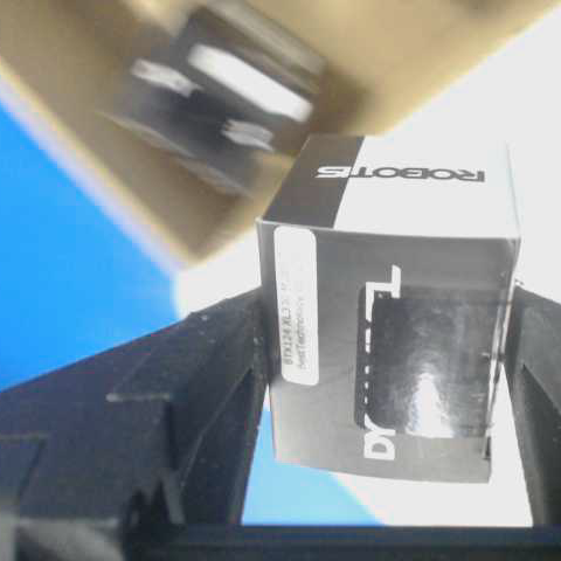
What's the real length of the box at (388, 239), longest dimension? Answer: 68 millimetres.
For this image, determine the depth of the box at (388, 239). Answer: 122 millimetres.
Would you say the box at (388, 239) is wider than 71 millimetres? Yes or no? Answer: No.
